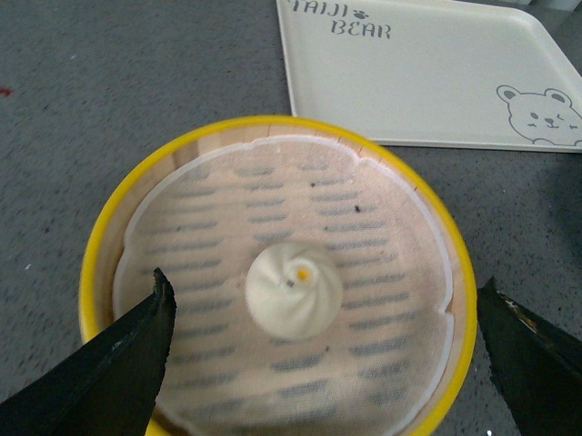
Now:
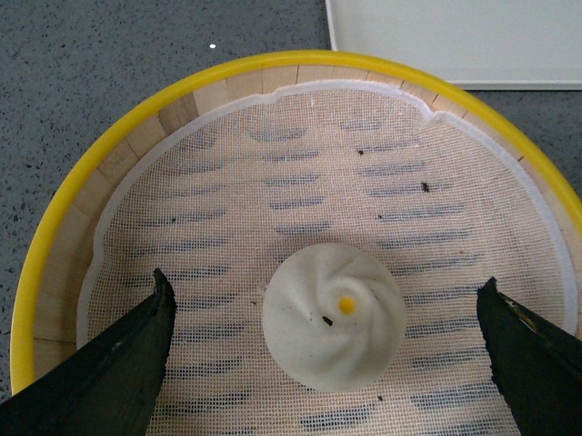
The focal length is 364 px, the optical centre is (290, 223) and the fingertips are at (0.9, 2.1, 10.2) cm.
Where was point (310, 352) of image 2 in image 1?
[279, 306]
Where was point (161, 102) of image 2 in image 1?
[176, 146]
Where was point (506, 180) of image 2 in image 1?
[409, 203]
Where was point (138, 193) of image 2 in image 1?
[154, 209]
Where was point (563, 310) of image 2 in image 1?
[445, 287]
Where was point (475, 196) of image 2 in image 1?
[390, 215]
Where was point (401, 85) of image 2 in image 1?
[338, 140]
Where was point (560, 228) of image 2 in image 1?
[441, 233]
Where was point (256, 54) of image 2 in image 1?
[239, 115]
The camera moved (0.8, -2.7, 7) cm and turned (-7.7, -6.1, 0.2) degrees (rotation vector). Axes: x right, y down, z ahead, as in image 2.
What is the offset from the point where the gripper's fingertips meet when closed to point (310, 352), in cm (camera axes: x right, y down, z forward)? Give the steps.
Same point in image 1: (279, 306)
Lens distortion: small
Without the rotation = (279, 306) rotated by (7.7, 6.1, -0.2) degrees = (318, 256)
Disparity in y = 256 - 352 = -96 px
Pixels from centre = 256 - 223 = 33 px
Depth = (focal length × move down - pixels from centre × move ahead) / disparity = (364 × (-2.7) - 33 × 7) / (-96) = (-982.8 - 231) / (-96) = -1213.8 / (-96) = 12.6 cm
Right of the camera = (x - centre x) × depth / focal length = (310 - 290) × 12.6 / 364 = 0.7 cm
Down from the camera = (y - centre y) × depth / focal length = (352 - 223) × 12.6 / 364 = 4.5 cm
From the fingertips = (right, down, depth) - fingertips = (0.7, 4.5, 12.6) - (0.9, 2.1, 10.2) = (-0.2, 2.4, 2.4) cm
Between the fingers? no
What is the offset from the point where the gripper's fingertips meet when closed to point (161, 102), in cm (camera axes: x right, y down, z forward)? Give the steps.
Same point in image 1: (176, 146)
Lens distortion: small
Without the rotation = (176, 146) rotated by (7.7, 6.1, -0.2) degrees = (214, 96)
Disparity in x = 214 - 161 = 53 px
Pixels from centre = 214 - 290 = -76 px
Depth = (focal length × move right - pixels from centre × move ahead) / disparity = (364 × 0.8 - (-76) × 7) / 53 = (291.2 - (-532)) / 53 = 823.2 / 53 = 15.5 cm
Right of the camera = (x - centre x) × depth / focal length = (161 - 290) × 15.5 / 364 = -5.5 cm
Down from the camera = (y - centre y) × depth / focal length = (102 - 223) × 15.5 / 364 = -5.2 cm
From the fingertips = (right, down, depth) - fingertips = (-5.5, -5.2, 15.5) - (0.9, 2.1, 10.2) = (-6.4, -7.3, 5.3) cm
Between the fingers? no
